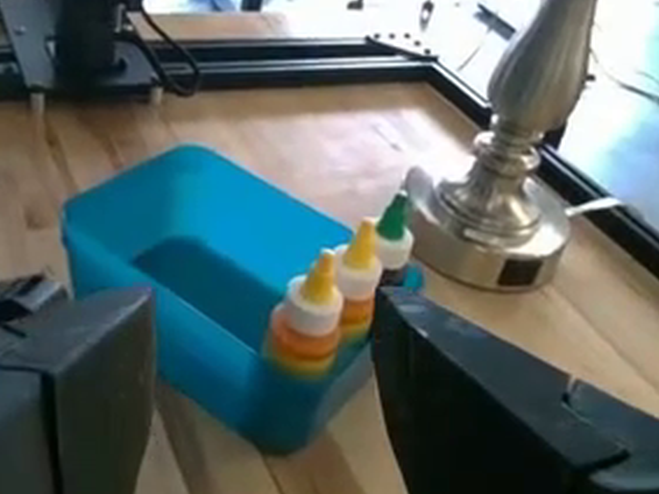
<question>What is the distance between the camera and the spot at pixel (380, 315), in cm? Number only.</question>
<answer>10.6</answer>
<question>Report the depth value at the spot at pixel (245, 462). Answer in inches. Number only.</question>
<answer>15.7</answer>
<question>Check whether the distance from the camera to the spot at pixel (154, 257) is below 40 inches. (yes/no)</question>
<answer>yes</answer>
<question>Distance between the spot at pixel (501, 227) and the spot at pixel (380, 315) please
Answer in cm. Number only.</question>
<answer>47.3</answer>
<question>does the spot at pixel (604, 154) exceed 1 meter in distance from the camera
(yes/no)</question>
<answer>yes</answer>
